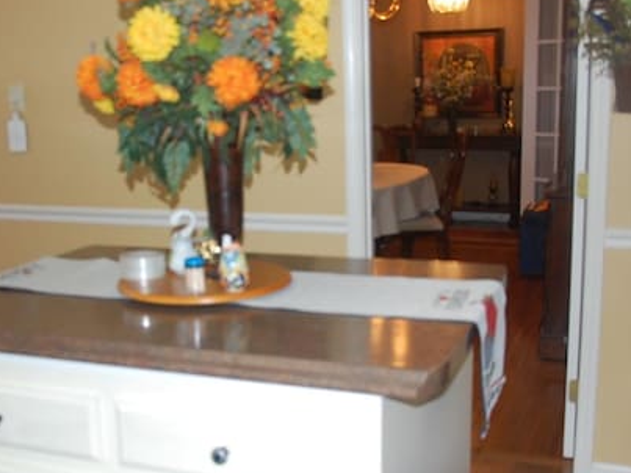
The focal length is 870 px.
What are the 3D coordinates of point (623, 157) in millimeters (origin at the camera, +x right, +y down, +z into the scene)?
(1019, -260, 2963)

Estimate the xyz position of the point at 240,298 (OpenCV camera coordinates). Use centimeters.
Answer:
(-16, 13, 186)

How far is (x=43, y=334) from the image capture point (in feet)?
5.61

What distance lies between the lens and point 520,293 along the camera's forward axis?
5.89 m

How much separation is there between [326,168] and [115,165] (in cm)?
92

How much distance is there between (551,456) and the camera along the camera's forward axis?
3.41 meters

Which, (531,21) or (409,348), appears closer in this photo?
(409,348)

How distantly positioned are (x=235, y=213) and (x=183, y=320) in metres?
0.29

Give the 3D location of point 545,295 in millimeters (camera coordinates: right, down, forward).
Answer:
(1164, 299, 4482)

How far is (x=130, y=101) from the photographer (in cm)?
174

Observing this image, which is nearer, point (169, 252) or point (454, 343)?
point (454, 343)

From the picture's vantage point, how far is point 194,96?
174cm

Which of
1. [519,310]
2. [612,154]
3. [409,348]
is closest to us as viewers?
[409,348]

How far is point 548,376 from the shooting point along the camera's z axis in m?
4.32

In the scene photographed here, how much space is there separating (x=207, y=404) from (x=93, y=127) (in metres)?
2.19

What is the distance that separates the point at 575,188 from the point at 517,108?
6100 mm

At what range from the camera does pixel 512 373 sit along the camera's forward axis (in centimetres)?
438

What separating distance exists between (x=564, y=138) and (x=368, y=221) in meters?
1.57

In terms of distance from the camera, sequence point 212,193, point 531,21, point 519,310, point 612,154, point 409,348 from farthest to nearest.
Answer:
point 531,21 → point 519,310 → point 612,154 → point 212,193 → point 409,348

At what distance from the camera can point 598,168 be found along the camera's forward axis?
9.83 feet

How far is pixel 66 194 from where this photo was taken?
11.9 ft

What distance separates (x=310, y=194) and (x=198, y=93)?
1582 mm
